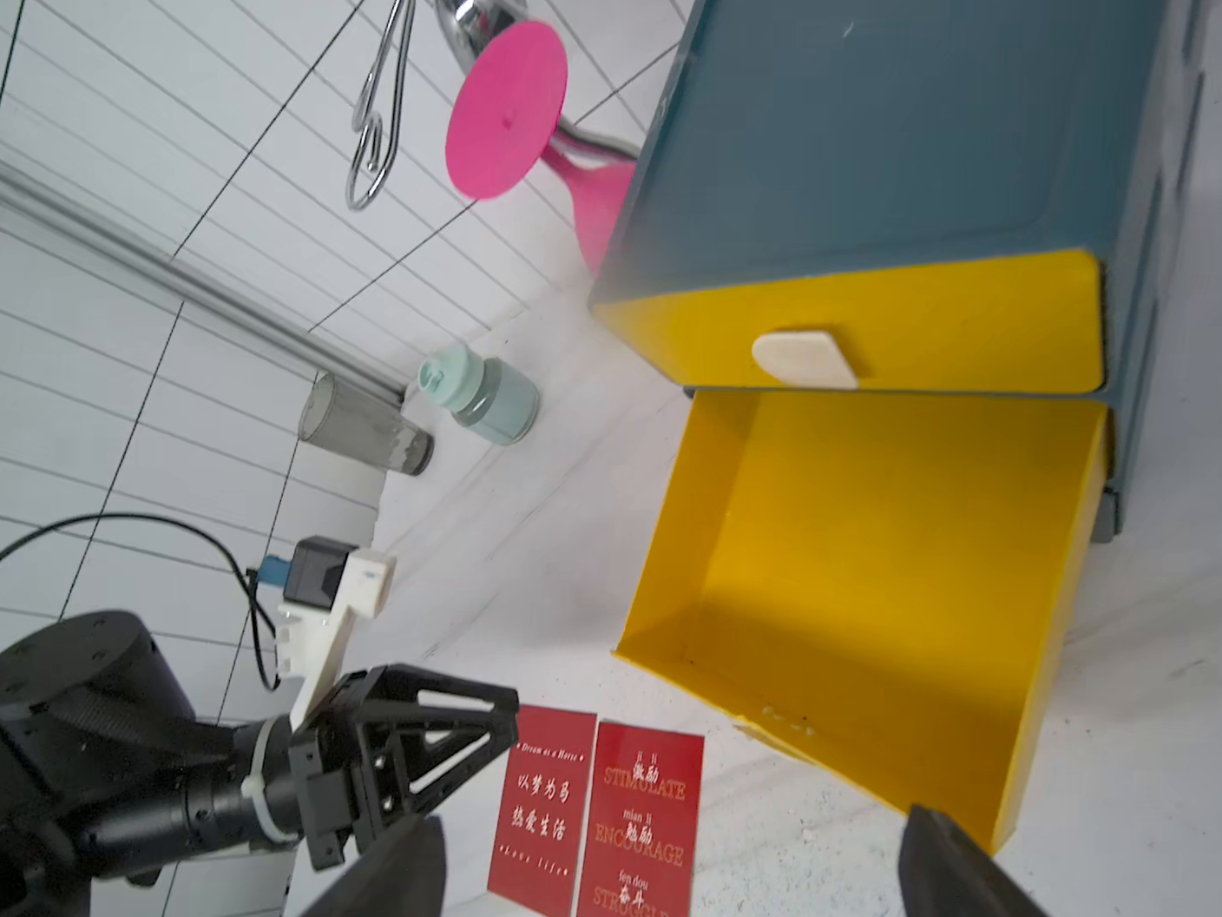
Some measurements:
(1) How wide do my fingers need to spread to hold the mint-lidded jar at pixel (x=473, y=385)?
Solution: About 7.6 centimeters
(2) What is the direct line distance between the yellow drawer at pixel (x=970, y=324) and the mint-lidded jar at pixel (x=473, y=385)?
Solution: About 51.8 centimeters
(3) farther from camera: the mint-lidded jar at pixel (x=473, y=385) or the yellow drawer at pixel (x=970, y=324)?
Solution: The mint-lidded jar
